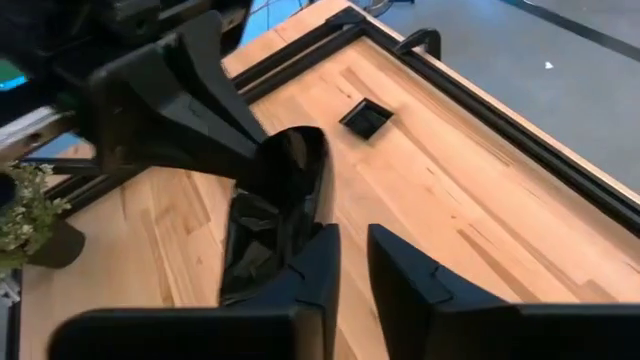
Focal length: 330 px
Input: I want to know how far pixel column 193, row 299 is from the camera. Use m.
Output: 0.429 meters
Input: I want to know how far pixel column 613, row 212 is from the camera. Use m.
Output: 0.353 meters
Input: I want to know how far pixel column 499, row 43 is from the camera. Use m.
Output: 1.715 meters
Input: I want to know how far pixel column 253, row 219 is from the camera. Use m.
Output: 0.151 meters
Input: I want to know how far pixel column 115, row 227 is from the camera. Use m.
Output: 0.528 meters
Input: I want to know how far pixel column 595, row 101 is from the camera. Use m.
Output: 1.396 meters
